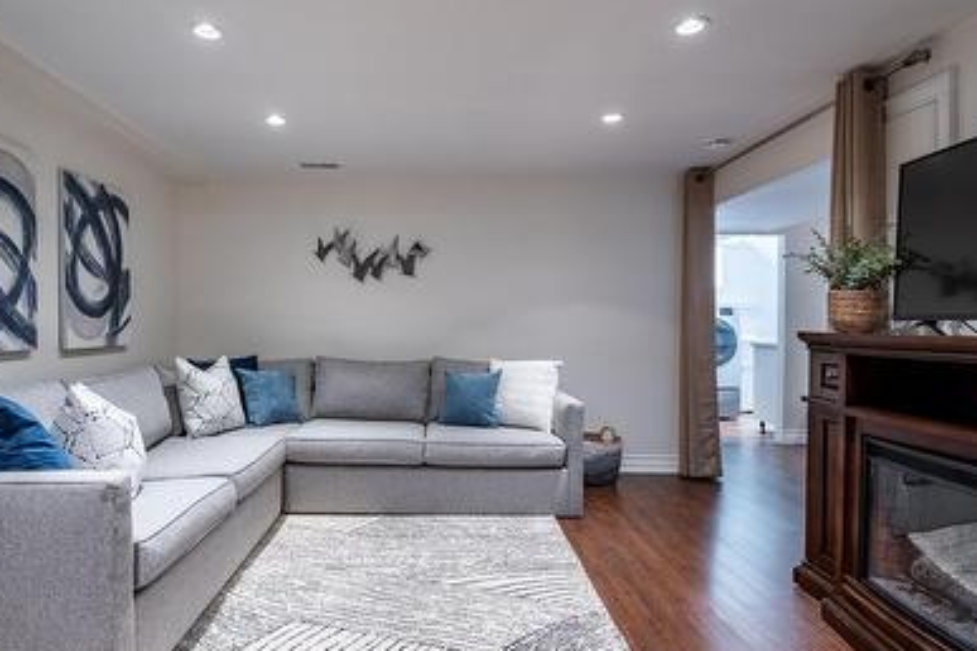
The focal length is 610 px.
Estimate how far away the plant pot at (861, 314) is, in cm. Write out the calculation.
Opposite edges: (827, 311), (887, 311)
Real size ≈ 23.7 cm
Apparent size = 887 − 827 = 60 px
Distance = focal length × real size ÷ apparent size = 610 × 23.7 ÷ 60 = 240.9 cm
